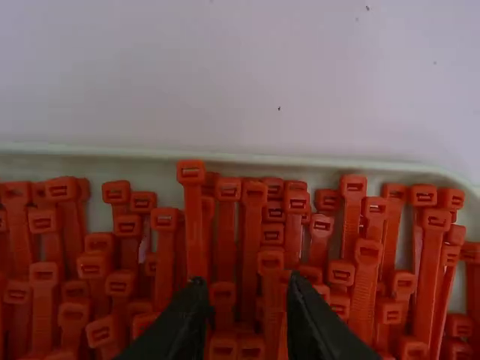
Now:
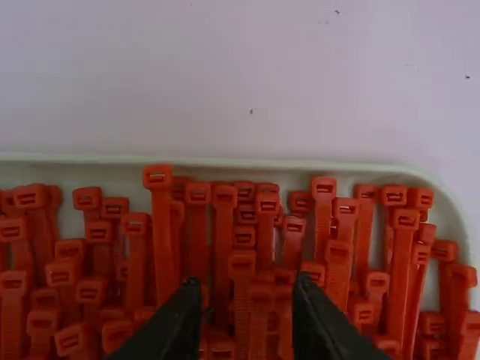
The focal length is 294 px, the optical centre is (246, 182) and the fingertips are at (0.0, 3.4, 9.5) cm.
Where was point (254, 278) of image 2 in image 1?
[282, 275]
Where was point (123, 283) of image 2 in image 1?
[151, 277]
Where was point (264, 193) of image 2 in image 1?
[293, 190]
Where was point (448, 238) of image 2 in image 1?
[477, 240]
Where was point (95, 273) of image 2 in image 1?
[123, 266]
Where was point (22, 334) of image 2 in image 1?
[52, 326]
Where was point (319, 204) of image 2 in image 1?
[349, 203]
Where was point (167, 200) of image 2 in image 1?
[199, 195]
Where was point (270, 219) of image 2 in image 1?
[298, 217]
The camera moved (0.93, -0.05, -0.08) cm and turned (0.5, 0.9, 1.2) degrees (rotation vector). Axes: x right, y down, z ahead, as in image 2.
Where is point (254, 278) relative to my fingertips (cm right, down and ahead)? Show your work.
Same point in image 1: (282, 275)
Lens distortion: small
Corrected for the turn = (282, 275) rotated by (-0.5, -0.9, -1.2) degrees = (279, 277)
Disparity in x = 279 - 254 = 25 px
Pixels from centre = 279 - 246 = 33 px
Depth = (focal length * move right - pixels from centre * move ahead) / disparity = (294 * 0.93 - 33 * (-0.08)) / 25 = (273.42 - (-2.64)) / 25 = 276.06 / 25 = 11.0 cm
Right of the camera = (x - centre x) * depth / focal length = (254 - 246) * 11.0 / 294 = 0.3 cm
Down from the camera = (y - centre y) * depth / focal length = (278 - 182) * 11.0 / 294 = 3.6 cm
From the fingertips = (right, down, depth) - fingertips = (0.3, 3.6, 11.0) - (0.0, 3.4, 9.5) = (0.3, 0.2, 1.5) cm
Between the fingers? maybe
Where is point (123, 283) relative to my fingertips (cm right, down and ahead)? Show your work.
Same point in image 1: (151, 277)
Lens distortion: small
Corrected for the turn = (151, 277) rotated by (-0.5, -0.9, -1.2) degrees = (148, 282)
Disparity in x = 148 - 123 = 25 px
Pixels from centre = 148 - 246 = -98 px
Depth = (focal length * move right - pixels from centre * move ahead) / disparity = (294 * 0.93 - (-98) * (-0.08)) / 25 = (273.42 - 7.84) / 25 = 265.58 / 25 = 10.6 cm
Right of the camera = (x - centre x) * depth / focal length = (123 - 246) * 10.6 / 294 = -4.4 cm
Down from the camera = (y - centre y) * depth / focal length = (283 - 182) * 10.6 / 294 = 3.6 cm
From the fingertips = (right, down, depth) - fingertips = (-4.4, 3.6, 10.6) - (0.0, 3.4, 9.5) = (-4.4, 0.2, 1.1) cm
Between the fingers? maybe
